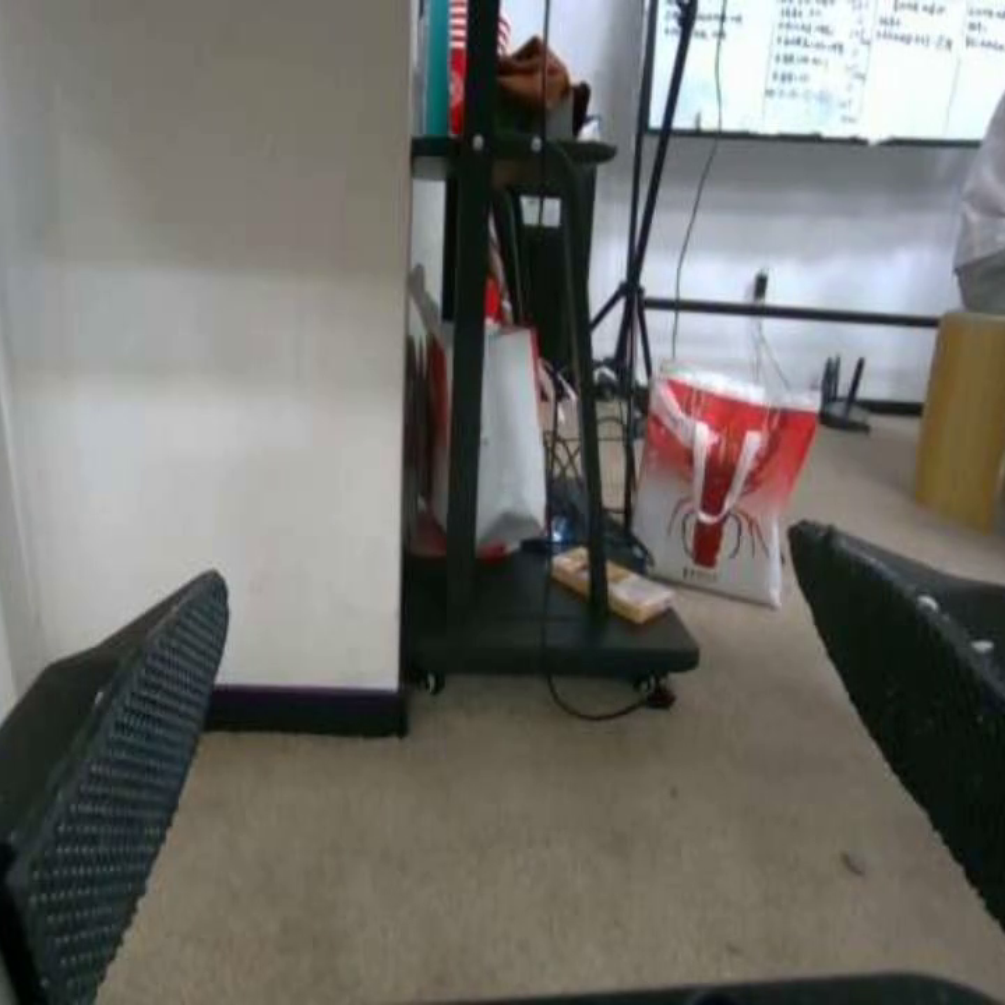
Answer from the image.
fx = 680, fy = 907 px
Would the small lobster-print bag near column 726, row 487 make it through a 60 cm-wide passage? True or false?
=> True.
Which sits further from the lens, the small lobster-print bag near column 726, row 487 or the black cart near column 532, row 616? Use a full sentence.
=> Between the black cart near column 532, row 616 and the small lobster-print bag near column 726, row 487, the one lying at greater depth is the small lobster-print bag.
